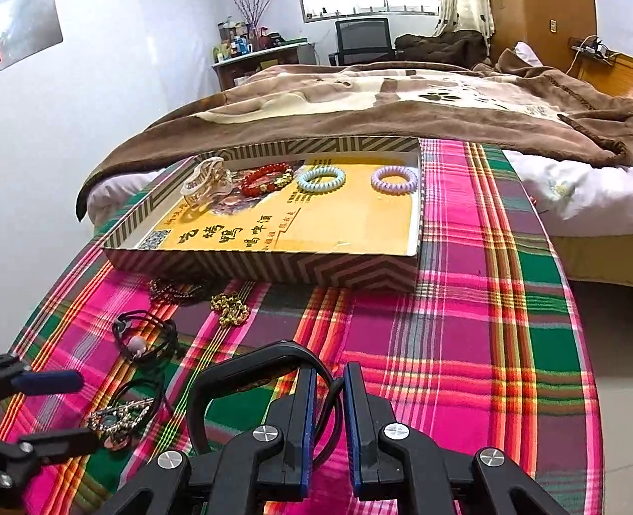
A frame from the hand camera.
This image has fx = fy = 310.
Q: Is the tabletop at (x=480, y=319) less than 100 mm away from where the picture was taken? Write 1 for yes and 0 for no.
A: 0
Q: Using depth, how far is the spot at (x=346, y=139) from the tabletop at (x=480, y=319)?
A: about 284 mm
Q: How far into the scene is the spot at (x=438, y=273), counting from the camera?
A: about 221 mm
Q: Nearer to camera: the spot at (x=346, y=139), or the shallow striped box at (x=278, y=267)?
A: the shallow striped box at (x=278, y=267)
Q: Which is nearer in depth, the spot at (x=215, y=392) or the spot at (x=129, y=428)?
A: the spot at (x=215, y=392)
